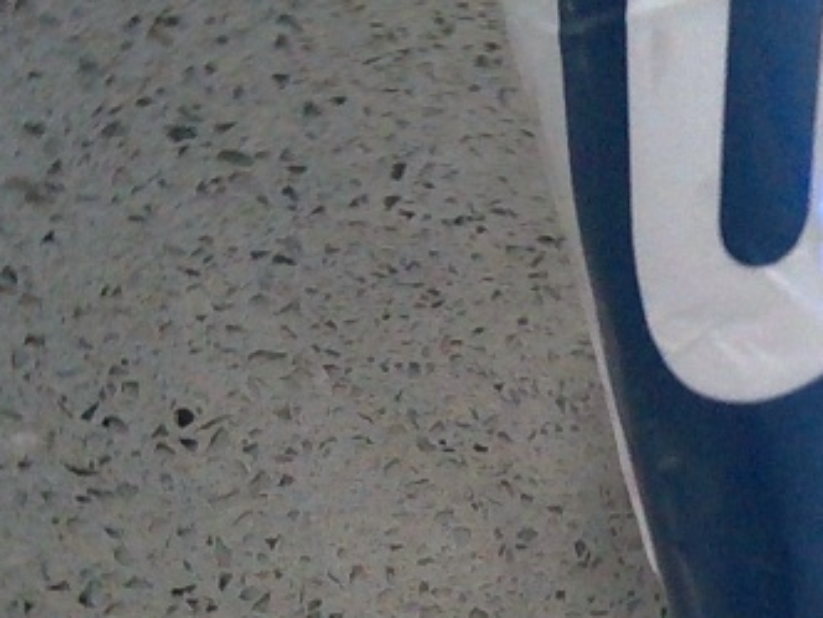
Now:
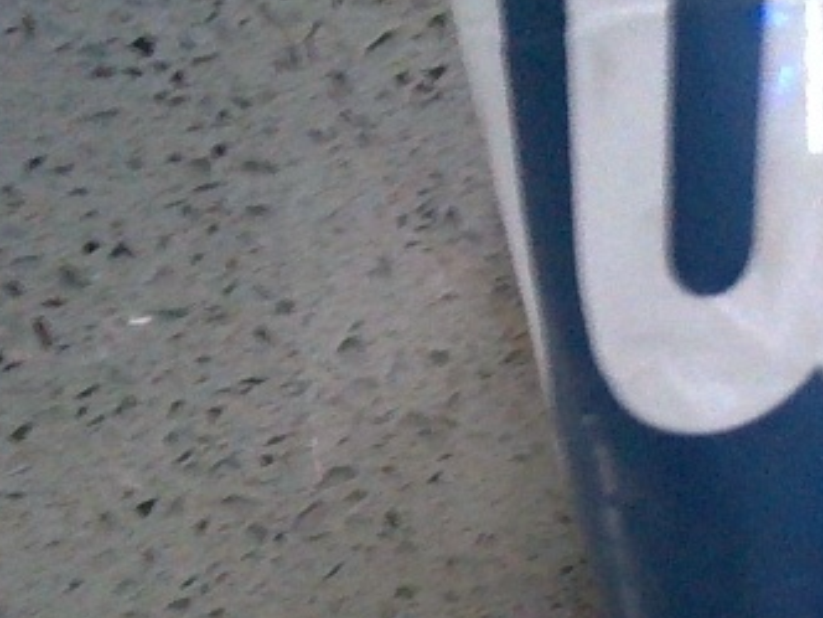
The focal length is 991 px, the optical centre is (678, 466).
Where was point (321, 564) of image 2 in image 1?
out of view
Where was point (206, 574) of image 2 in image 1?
out of view
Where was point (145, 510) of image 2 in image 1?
out of view
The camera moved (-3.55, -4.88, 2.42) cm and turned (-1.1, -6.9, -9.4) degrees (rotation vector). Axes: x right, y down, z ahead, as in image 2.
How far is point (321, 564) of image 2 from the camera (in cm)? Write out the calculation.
In image 1: out of view, so can't triangulate
Depth ≈ 11.9 cm
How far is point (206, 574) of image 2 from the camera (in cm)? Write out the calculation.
In image 1: out of view, so can't triangulate
Depth ≈ 11.3 cm
